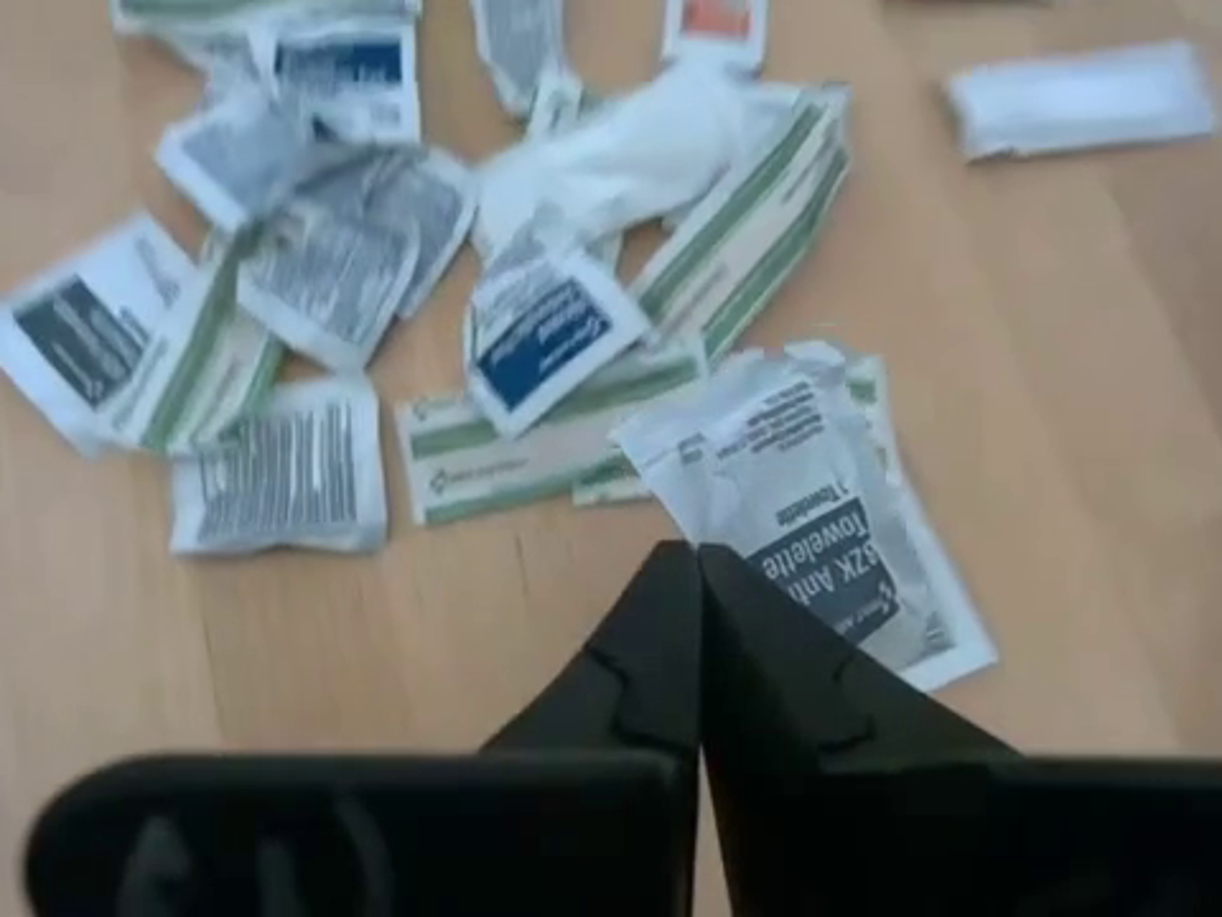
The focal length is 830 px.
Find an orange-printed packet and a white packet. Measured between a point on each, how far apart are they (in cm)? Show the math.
Orange-printed packet: at (731, 47), depth ≈ 25.2 cm
White packet: at (1121, 98), depth ≈ 25.4 cm
Difference in the image plane ≈ 12.2 cm
Depth difference = 25.4 − 25.2 = 0.2 cm
Total distance = √(difference in the image plane² + depth difference²) = √(12.2² + 0.2²) = 12.2 cm
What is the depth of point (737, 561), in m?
0.099
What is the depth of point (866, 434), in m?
0.223
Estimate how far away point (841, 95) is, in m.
0.246
